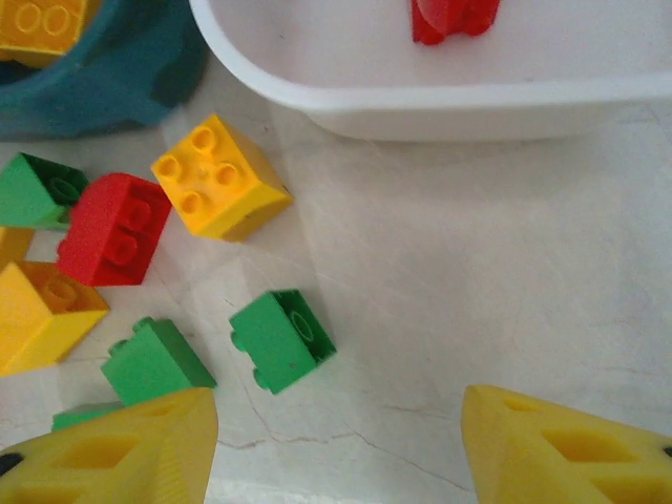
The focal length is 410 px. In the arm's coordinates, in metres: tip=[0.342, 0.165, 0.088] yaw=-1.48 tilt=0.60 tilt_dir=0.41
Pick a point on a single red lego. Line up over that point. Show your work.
Single red lego: pixel (452, 19)
Spot straight below the gripper: (375, 360)
Error right in the image ≈ 0.032 m
Error up in the image ≈ 0.116 m
Image right, in the arm's axes = (cos(yaw), sin(yaw)) = (cos(-1.48), sin(-1.48)) = (0.091, -0.996)
Image up, in the arm's axes = (-sin(yaw), cos(yaw)) = (0.996, 0.091)
Move = error right × image right + error up × image up = 0.032 × (0.091, -0.996) + 0.116 × (0.996, 0.091) = (0.118, -0.021) m
Target = tip + move = (0.342, 0.165) + (0.118, -0.021) = (0.460, 0.144) m
Length of the move = √(0.118² + (-0.021)²) = 0.120 m
Lined up before the move (within 0.02 m)? 0.120 ≥ 0.02, so no
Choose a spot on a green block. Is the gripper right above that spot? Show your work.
Green block: pixel (281, 338)
Spot straight below the gripper: (375, 360)
Error right in the image ≈ -0.029 m
Error up in the image ≈ 0.012 m
Image right, in the arm's axes = (cos(yaw), sin(yaw)) = (cos(-1.48), sin(-1.48)) = (0.091, -0.996)
Image up, in the arm's axes = (-sin(yaw), cos(yaw)) = (0.996, 0.091)
Move = error right × image right + error up × image up = -0.029 × (0.091, -0.996) + 0.012 × (0.996, 0.091) = (0.009, 0.030) m
Target = tip + move = (0.342, 0.165) + (0.009, 0.030) = (0.351, 0.195) m
Length of the move = √(0.009² + 0.030²) = 0.031 m
Lined up (within 0.02 m)? 0.031 ≥ 0.02, so no
